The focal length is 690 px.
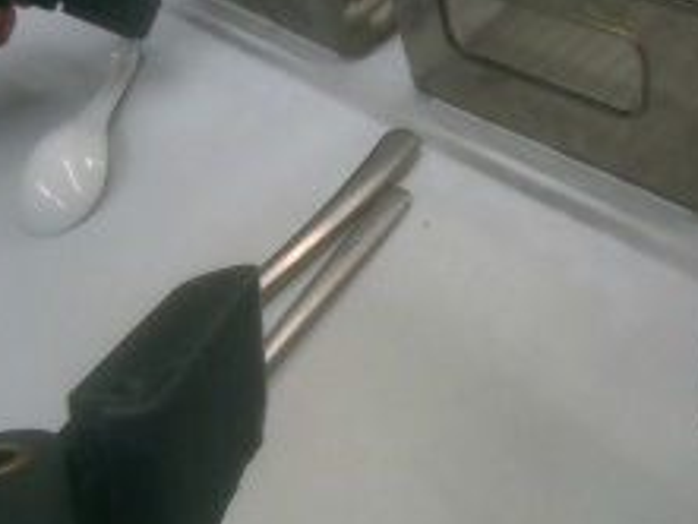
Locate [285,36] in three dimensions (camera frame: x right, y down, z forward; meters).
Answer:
(-0.031, -0.116, 0.359)

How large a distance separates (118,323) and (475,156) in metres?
0.15

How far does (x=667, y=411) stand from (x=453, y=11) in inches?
6.12

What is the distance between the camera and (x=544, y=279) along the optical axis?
22.0 cm

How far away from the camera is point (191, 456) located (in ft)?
0.24

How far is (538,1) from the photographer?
20.7 centimetres

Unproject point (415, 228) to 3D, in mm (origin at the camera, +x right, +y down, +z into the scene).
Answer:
(25, -12, 250)

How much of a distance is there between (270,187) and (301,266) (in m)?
0.05

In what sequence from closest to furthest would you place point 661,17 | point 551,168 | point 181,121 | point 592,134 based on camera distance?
point 661,17 < point 592,134 < point 551,168 < point 181,121

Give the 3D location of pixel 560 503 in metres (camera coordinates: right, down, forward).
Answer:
(0.056, 0.063, 0.175)

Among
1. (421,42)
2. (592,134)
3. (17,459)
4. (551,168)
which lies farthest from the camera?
(421,42)

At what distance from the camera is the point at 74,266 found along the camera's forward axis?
11.36 inches

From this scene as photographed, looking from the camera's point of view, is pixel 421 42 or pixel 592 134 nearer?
pixel 592 134

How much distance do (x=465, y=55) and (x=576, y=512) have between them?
16.6 centimetres

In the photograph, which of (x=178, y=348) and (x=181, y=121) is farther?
(x=181, y=121)

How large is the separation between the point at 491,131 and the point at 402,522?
6.16 inches

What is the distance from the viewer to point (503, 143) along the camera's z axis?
0.869 ft

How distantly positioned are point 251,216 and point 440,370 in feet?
0.36

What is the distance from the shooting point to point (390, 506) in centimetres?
18.8

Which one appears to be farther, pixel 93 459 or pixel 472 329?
pixel 472 329

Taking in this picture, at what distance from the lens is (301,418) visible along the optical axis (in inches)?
8.41

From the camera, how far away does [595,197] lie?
236mm

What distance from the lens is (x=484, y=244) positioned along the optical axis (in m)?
0.24
